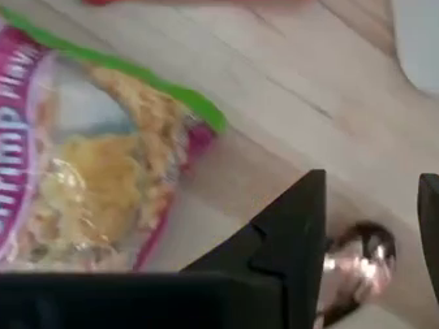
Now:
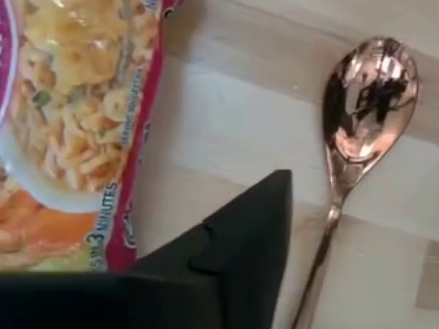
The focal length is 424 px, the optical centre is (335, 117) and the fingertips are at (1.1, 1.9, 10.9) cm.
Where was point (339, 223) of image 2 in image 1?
out of view
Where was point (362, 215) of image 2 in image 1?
out of view
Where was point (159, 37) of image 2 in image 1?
[168, 206]
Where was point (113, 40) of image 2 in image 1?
[124, 207]
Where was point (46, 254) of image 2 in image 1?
out of view
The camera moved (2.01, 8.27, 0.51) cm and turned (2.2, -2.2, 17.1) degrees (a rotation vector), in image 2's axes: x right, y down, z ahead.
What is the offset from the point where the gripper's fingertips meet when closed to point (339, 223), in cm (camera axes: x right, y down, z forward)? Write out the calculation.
Match in image 1: out of view, so can't triangulate
Depth ≈ 18.9 cm
Right of the camera = (x - centre x) × depth / focal length = (339 - 335) × 18.9 / 424 = 0.2 cm
Down from the camera = (y - centre y) × depth / focal length = (223 - 117) × 18.9 / 424 = 4.7 cm
From the fingertips = (right, down, depth) - fingertips = (0.2, 4.7, 18.9) - (1.1, 1.9, 10.9) = (-0.9, 2.8, 8.0) cm
If I closed now, would that point be between the fingertips? no
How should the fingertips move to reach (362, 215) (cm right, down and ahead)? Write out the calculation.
Match in image 1: out of view, so can't triangulate
Depth ≈ 19.2 cm
Right of the camera = (x - centre x) × depth / focal length = (362 - 335) × 19.2 / 424 = 1.2 cm
Down from the camera = (y - centre y) × depth / focal length = (215 - 117) × 19.2 / 424 = 4.4 cm
From the fingertips = (right, down, depth) - fingertips = (1.2, 4.4, 19.2) - (1.1, 1.9, 10.9) = (0.1, 2.5, 8.3) cm
If I closed now, would that point be between the fingertips? no
